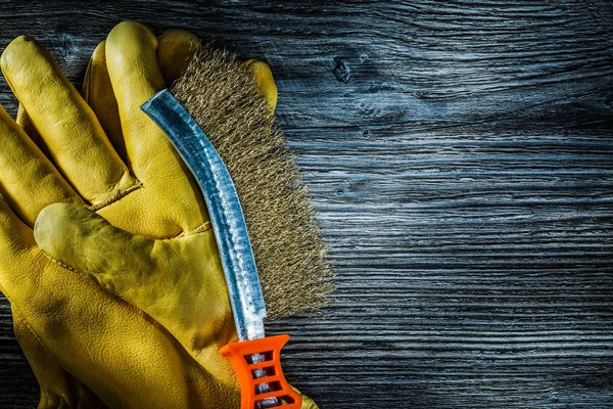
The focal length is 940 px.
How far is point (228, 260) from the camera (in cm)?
50.3
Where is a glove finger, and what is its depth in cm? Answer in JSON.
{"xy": [137, 91], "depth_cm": 51.0}
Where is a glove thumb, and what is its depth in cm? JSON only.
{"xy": [93, 245], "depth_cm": 47.7}
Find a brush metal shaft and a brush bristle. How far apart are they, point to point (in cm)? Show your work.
Brush metal shaft: at (217, 211), depth ≈ 50.4 cm
Brush bristle: at (260, 180), depth ≈ 52.2 cm
Offset across the image ≈ 2.8 cm
Depth offset = 52.2 − 50.4 = 1.8 cm
Distance = √(offset across the image² + depth offset²) = √(2.8² + 1.8²) = 3.3 cm
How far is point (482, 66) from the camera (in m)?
0.57
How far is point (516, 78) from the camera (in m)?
0.57
